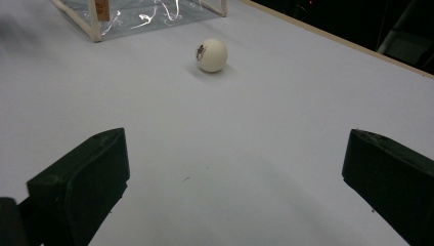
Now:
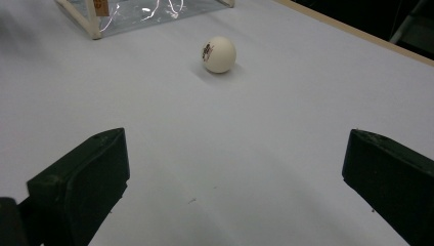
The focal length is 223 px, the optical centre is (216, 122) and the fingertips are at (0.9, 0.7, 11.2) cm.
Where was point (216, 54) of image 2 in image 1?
[209, 54]
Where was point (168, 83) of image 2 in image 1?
[164, 80]
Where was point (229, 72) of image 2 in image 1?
[222, 71]
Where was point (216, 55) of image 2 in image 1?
[209, 55]
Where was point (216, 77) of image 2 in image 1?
[209, 76]
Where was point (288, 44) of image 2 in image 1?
[276, 49]
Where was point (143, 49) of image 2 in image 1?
[141, 51]
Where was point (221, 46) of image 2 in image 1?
[213, 47]
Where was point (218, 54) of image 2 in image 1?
[211, 54]
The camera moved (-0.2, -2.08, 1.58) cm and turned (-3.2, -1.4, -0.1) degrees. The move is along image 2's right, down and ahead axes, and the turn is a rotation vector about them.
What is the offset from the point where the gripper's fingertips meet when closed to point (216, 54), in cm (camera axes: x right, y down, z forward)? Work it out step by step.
Same point in image 1: (209, 54)
Lens distortion: small
With the camera's turn undone = (209, 54) rotated by (3.2, 1.4, 0.1) degrees = (215, 40)
Parallax in y = 40 − 54 = -14 px
Pixels from centre = 40 − 122 = -82 px
Depth = (focal length × move down − pixels from centre × move ahead) ÷ parallax = (223 × (-2.08) − (-82) × 1.58) ÷ (-14) = (-463.84 − (-129.56)) ÷ (-14) = -334.28 ÷ (-14) = 23.9 cm
Right of the camera = (x − centre x) × depth ÷ focal length = (216 − 216) × 23.9 ÷ 223 = 0.0 cm
Down from the camera = (y − centre y) × depth ÷ focal length = (54 − 122) × 23.9 ÷ 223 = -7.3 cm
From the fingertips = (right, down, depth) − fingertips = (0.0, -7.3, 23.9) − (0.9, 0.7, 11.2) = (-0.9, -8.0, 12.7) cm
Between the fingers? no
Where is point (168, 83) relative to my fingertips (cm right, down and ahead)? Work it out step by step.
Same point in image 1: (164, 80)
Lens distortion: small
With the camera's turn undone = (164, 80) rotated by (3.2, 1.4, 0.1) degrees = (169, 67)
Parallax in y = 67 − 83 = -16 px
Pixels from centre = 67 − 122 = -55 px
Depth = (focal length × move down − pixels from centre × move ahead) ÷ parallax = (223 × (-2.08) − (-55) × 1.58) ÷ (-16) = (-463.84 − (-86.9)) ÷ (-16) = -376.94 ÷ (-16) = 23.6 cm
Right of the camera = (x − centre x) × depth ÷ focal length = (168 − 216) × 23.6 ÷ 223 = -5.1 cm
Down from the camera = (y − centre y) × depth ÷ focal length = (83 − 122) × 23.6 ÷ 223 = -4.1 cm
From the fingertips = (right, down, depth) − fingertips = (-5.1, -4.1, 23.6) − (0.9, 0.7, 11.2) = (-6.0, -4.8, 12.4) cm
Between the fingers? no
